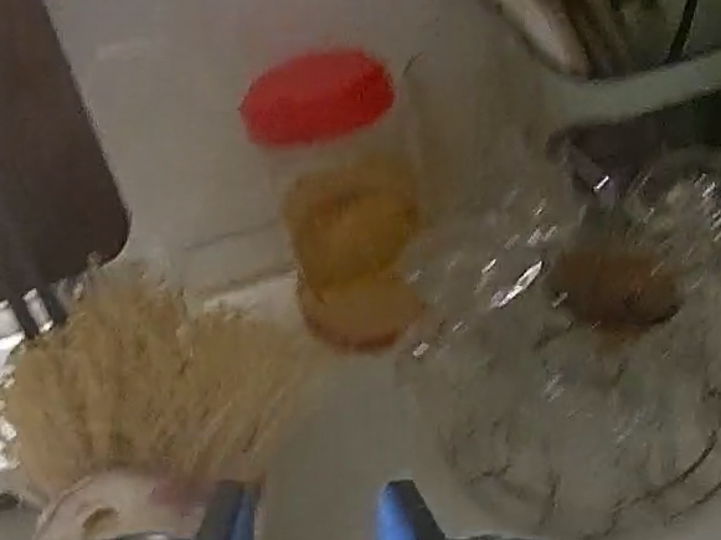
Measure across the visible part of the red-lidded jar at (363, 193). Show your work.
Physical span ≈ 8.4 cm
Edge pixels: (282, 219), (415, 177)
Apparent span = √((415 - 282)² + (219 - 177)²) = 139 px
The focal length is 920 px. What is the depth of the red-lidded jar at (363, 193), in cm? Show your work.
Depth = focal length · physical span / apparent span = 920 · 8.4 / 139 = 55.6 cm
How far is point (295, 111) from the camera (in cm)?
51.8
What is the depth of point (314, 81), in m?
0.532
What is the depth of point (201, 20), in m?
0.558
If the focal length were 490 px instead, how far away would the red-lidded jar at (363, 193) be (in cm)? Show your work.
Depth = focal length · physical span / apparent span = 490 · 8.4 / 139 = 29.6 cm
